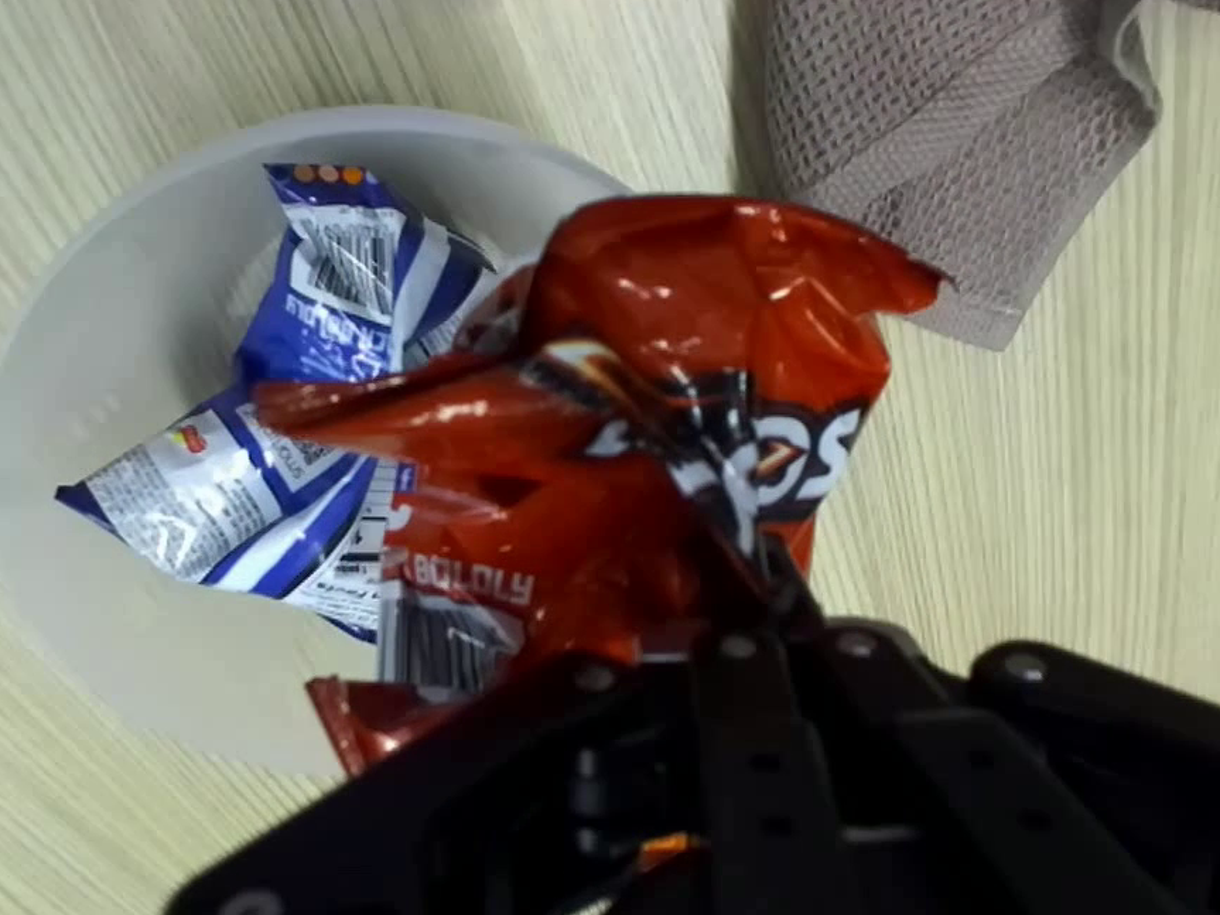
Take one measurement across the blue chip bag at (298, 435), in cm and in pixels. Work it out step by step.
Physical span ≈ 11.8 cm
Opposite edges: (203, 583), (436, 224)
Span in the image = √((436 − 203)² + (583 − 224)²) = 428 px
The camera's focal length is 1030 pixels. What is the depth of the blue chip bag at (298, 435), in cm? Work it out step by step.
Depth = focal length × physical span / span in the image = 1030 × 11.8 / 428 = 28.4 cm
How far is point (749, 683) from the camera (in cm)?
11.3
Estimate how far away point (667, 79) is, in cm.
30.4
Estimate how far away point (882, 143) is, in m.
0.289
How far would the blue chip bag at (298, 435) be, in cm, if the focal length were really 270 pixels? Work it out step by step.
Depth = focal length × physical span / span in the image = 270 × 11.8 / 428 = 7.4 cm
